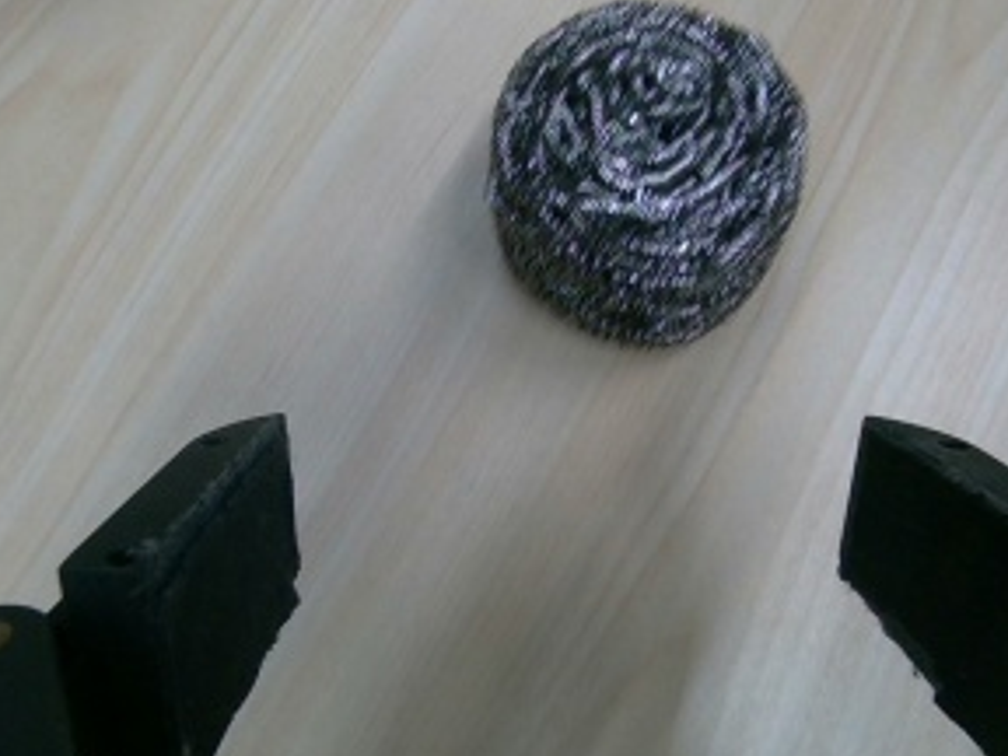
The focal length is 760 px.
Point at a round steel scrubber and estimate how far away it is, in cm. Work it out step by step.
Position in the image: (649, 124)
Edges: (502, 99), (778, 236)
Size in pixels = √((778 - 502)² + (236 - 99)²) = 308 px
Physical size ≈ 5.4 cm
Depth = focal length · physical size / size in pixels = 760 · 5.4 / 308 = 13.3 cm
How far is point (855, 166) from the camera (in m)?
0.167
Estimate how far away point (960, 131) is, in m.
0.168
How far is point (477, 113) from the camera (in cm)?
17.3
